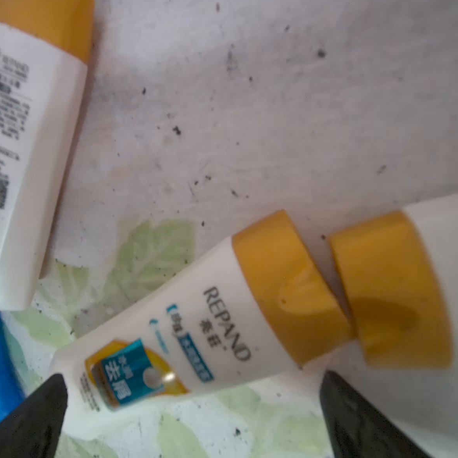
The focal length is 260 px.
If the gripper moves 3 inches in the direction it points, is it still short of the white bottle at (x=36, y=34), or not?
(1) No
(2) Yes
(1)
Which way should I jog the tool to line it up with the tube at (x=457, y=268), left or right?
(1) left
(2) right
(2)
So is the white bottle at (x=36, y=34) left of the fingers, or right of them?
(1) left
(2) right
(1)
